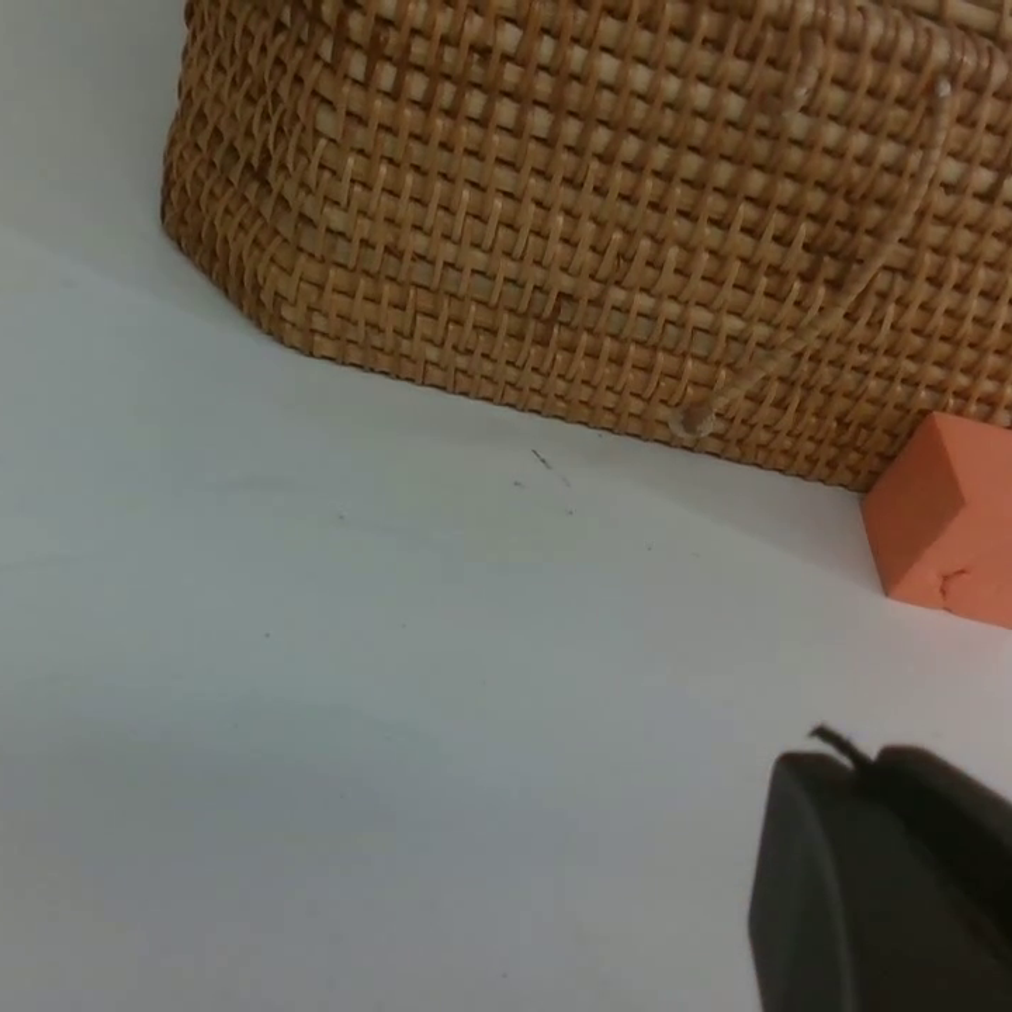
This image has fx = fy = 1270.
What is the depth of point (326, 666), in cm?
25.3
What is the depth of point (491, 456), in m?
0.32
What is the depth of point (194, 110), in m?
0.32
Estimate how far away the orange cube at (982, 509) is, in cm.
31.1
